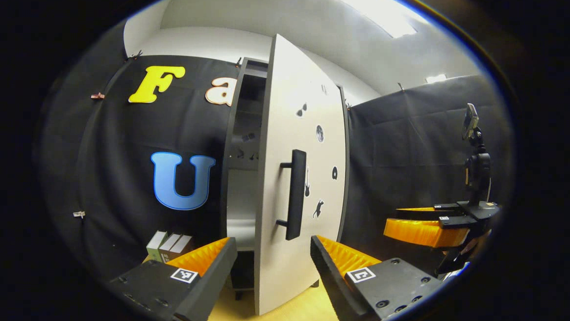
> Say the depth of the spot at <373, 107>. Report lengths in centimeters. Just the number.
120.6
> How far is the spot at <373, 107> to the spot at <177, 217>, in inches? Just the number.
67.5
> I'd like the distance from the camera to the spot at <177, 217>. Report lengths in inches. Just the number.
23.2
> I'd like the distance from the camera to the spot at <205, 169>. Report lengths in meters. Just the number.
0.710
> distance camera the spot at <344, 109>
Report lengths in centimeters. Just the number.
54.3
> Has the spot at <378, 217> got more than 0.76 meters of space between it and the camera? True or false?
true
